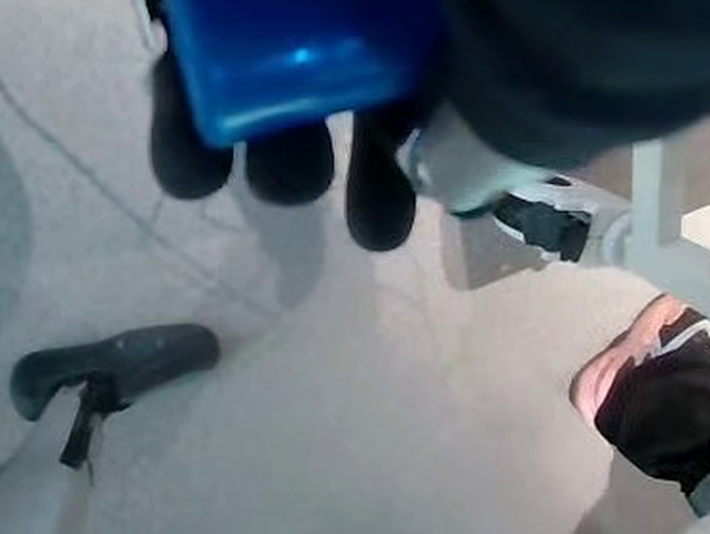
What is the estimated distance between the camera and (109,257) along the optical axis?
0.571 meters

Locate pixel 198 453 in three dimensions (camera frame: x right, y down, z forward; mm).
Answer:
(-173, 205, 667)

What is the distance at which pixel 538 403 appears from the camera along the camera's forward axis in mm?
825

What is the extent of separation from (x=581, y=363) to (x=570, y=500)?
0.809 feet

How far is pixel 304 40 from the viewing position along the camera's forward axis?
0.089 metres

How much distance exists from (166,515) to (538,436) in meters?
0.501

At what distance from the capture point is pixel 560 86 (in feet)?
0.244

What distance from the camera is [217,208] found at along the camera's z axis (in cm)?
58.5

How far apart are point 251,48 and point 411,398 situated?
0.688m

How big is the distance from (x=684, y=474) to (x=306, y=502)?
19.06 inches

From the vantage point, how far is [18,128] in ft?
1.699

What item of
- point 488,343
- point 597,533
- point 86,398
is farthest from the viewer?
point 597,533

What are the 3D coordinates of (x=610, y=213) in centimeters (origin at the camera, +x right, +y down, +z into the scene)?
(23.9, -5.0, 55.8)

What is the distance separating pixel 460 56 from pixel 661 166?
0.466 meters

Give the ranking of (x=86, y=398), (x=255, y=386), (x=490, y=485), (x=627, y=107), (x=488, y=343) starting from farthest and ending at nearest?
(x=490, y=485) → (x=488, y=343) → (x=255, y=386) → (x=86, y=398) → (x=627, y=107)

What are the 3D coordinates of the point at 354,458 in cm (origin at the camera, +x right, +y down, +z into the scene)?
(-0.1, 23.8, 74.7)

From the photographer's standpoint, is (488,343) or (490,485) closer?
(488,343)

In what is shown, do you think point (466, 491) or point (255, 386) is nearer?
point (255, 386)

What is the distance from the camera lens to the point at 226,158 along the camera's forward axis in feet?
0.419

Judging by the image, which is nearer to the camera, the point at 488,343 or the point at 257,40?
the point at 257,40

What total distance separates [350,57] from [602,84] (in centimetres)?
3.8

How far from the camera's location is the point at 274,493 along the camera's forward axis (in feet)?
2.371

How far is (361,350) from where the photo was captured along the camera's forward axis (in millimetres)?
693
